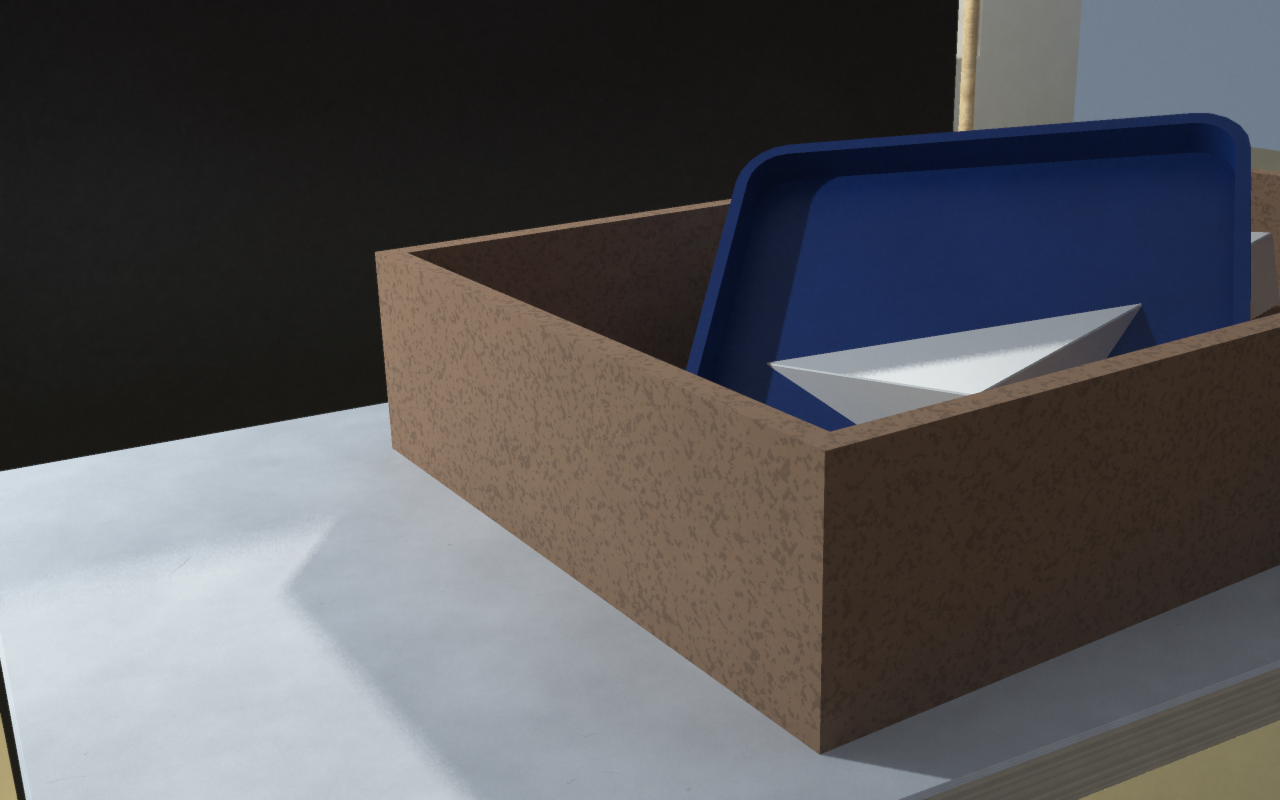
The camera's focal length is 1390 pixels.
Compute the depth of the point at (x=1009, y=205) in camera coordinates. (Unit: cm) 81.2 centimeters
What's the camera depth reading for the point at (x=643, y=116)? (Unit: cm) 123.5 centimeters
how far the point at (x=1219, y=448) from the point at (x=687, y=560)
(Unit: cm) 23.9 centimeters
How far from the camera would you say the point at (x=90, y=155) is? (Unit: cm) 103.2 centimeters
How long would a straight line from the point at (x=192, y=723) to the point at (x=90, y=155) be? (Unit: cm) 61.9 centimeters
Can you tell me which is farther away, the point at (x=192, y=723) or the point at (x=1263, y=794)? the point at (x=1263, y=794)
Give me the range from the camera to the point at (x=1219, y=448). (Unit: cm) 60.4 centimeters
distance from camera to the point at (x=687, y=560)? (Unit: cm) 56.9 centimeters
